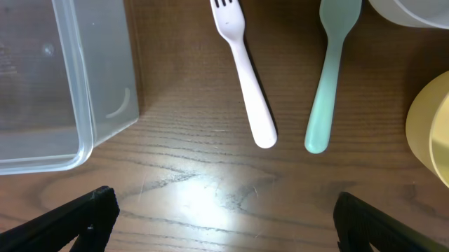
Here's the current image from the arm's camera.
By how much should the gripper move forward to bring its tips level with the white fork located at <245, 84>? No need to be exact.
Around 14 cm

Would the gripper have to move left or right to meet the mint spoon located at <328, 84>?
Right

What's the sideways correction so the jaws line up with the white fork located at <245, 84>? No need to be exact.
2 cm to the right

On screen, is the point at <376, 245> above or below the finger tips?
Below

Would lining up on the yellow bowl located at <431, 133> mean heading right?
Yes

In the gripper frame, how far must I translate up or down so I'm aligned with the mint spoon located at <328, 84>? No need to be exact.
2 cm up

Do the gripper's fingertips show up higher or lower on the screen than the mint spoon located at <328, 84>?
Lower

